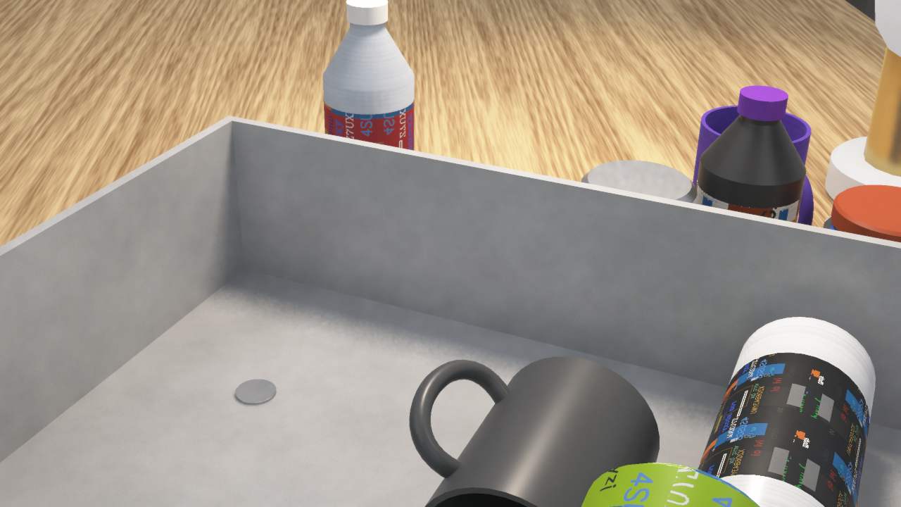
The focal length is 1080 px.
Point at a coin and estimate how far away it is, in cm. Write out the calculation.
Pixel: (255, 391)
Edges: (235, 391), (276, 391)
Apparent size = 276 - 235 = 41 px
Real size ≈ 2.5 cm
Depth = focal length × real size / apparent size = 1080 × 2.5 / 41 = 65.9 cm
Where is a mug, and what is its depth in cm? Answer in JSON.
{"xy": [536, 434], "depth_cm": 49.4}
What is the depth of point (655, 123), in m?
1.083
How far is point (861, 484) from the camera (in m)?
0.600
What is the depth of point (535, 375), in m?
0.544
